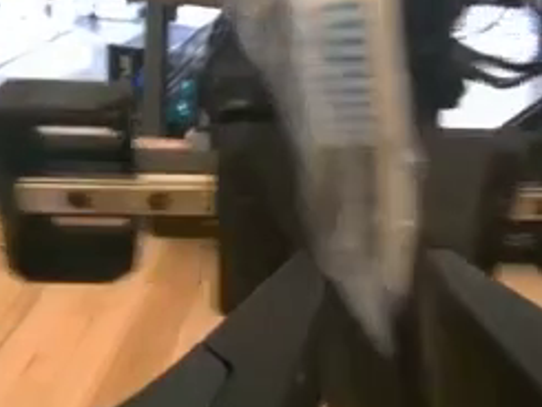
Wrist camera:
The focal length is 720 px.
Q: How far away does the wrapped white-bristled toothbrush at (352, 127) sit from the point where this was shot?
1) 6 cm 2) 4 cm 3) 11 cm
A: 3
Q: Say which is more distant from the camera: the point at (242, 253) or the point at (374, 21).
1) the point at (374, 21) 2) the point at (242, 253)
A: 2
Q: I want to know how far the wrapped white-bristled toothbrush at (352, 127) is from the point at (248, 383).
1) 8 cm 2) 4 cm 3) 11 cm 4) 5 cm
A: 4
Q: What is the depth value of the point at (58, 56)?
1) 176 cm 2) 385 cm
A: 2
